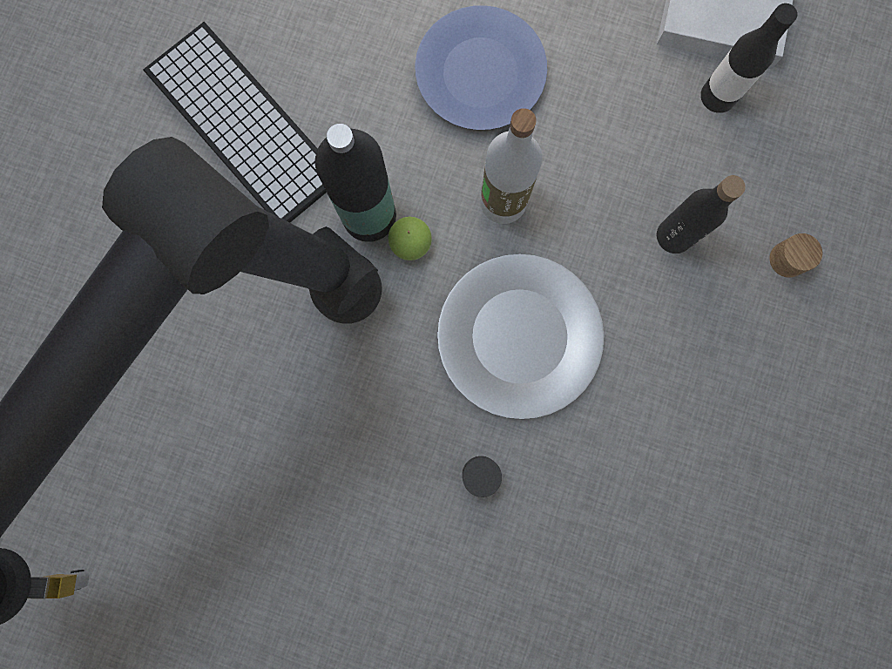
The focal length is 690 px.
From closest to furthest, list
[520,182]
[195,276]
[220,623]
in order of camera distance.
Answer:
[195,276] → [520,182] → [220,623]

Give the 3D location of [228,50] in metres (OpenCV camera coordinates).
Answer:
(-0.360, -0.469, 1.147)

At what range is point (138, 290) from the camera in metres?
0.532

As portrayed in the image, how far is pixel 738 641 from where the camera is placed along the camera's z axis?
40.80 inches

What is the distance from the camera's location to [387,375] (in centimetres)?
109.0

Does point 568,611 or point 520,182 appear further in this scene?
point 568,611

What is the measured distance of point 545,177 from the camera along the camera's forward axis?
3.714ft

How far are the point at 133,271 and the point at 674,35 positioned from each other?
96.0 centimetres

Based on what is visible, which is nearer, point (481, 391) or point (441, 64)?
point (481, 391)

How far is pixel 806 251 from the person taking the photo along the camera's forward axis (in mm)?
1063

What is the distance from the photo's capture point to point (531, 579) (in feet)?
3.440

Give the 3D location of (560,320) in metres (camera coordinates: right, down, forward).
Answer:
(0.181, -0.023, 1.097)

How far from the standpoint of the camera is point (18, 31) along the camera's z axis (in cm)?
116.7

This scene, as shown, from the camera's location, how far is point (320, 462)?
107.2cm

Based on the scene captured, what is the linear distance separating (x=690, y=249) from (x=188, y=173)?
0.837m

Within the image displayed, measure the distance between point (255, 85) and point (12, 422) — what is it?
754 mm

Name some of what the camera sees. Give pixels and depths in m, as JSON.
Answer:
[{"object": "keyboard", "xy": [239, 122], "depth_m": 1.131}]

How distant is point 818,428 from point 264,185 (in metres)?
0.952
